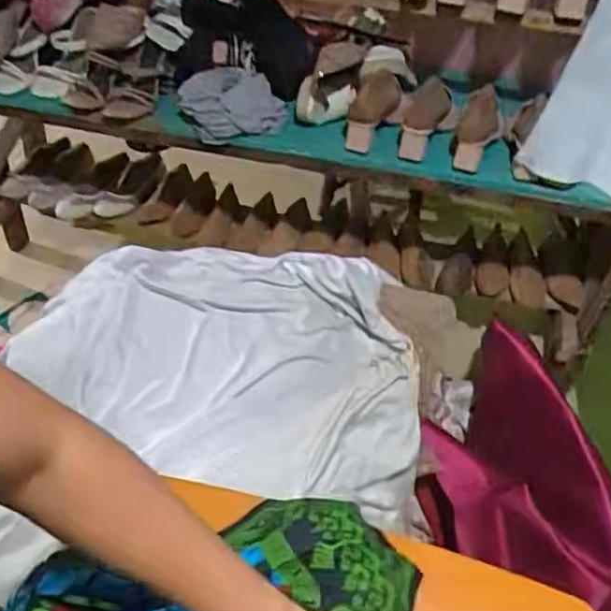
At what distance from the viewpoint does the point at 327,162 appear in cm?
122.7

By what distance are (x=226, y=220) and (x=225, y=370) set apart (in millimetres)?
894

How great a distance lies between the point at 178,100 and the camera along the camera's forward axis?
4.089ft

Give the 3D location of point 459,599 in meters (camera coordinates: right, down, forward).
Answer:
(0.165, 0.314, 0.683)

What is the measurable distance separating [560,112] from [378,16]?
15.25 inches

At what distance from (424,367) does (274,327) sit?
14.62 inches

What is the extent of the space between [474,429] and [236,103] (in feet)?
2.650

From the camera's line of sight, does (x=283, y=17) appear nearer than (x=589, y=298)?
Yes

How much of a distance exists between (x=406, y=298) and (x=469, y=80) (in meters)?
0.685

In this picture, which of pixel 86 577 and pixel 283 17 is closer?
pixel 86 577

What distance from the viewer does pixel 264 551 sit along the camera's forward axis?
50.9 cm

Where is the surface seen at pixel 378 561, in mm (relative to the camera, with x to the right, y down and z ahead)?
(56, 196, 488)

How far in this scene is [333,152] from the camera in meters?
1.242

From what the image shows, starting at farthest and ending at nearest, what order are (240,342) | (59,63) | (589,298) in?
1. (589,298)
2. (59,63)
3. (240,342)

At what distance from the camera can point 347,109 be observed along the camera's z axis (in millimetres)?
1232

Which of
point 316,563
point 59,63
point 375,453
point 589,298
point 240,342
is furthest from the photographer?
point 589,298

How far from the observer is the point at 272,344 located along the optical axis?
813mm

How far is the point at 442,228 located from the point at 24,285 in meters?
1.307

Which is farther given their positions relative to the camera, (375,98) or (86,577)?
(375,98)

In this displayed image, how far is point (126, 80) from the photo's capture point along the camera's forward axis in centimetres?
130.5

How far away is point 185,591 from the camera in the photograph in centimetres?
39.9

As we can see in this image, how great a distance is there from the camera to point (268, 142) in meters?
1.238

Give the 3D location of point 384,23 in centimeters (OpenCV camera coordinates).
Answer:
(15.5, -55.4, 126.3)
